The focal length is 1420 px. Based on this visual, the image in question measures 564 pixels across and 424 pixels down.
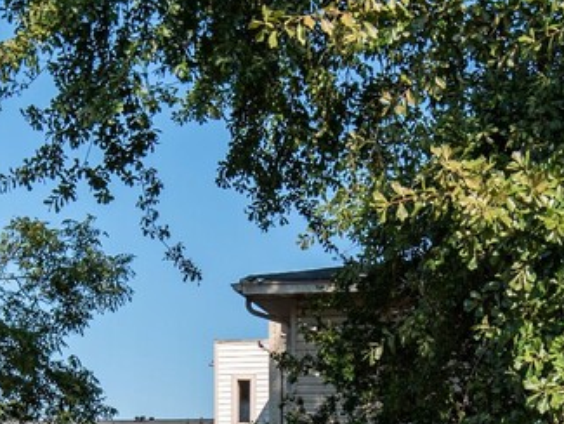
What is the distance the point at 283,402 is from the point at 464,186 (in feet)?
26.1

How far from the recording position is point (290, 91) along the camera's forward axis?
11.3 meters

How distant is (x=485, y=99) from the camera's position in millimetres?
9702

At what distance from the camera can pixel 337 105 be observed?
11.4 metres

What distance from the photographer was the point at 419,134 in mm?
9817

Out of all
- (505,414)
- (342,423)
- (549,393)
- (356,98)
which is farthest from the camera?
(342,423)

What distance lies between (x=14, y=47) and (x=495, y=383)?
4.53 meters

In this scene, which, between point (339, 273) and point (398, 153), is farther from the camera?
point (339, 273)

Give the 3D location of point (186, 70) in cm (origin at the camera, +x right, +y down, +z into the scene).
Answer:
(-72, -107, 1065)

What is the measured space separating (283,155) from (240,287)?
10.1 m

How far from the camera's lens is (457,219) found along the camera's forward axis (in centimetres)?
848

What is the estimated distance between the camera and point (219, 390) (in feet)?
140

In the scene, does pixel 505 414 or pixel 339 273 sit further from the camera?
pixel 339 273

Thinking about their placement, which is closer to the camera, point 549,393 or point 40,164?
point 549,393

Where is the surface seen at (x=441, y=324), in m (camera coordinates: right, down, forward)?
(1.18, 0.83, 10.60)

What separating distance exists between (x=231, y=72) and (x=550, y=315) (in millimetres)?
3694

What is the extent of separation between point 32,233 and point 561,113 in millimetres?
10609

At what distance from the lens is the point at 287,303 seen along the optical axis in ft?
75.2

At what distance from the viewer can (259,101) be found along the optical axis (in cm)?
1150

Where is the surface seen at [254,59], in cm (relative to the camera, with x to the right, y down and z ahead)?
(-21, -113, 1059)

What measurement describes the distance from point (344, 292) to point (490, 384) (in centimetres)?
424

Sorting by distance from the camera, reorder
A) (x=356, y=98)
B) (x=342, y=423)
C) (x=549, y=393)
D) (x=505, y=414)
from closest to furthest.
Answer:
(x=549, y=393), (x=505, y=414), (x=356, y=98), (x=342, y=423)

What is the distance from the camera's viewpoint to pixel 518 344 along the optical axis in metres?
8.12
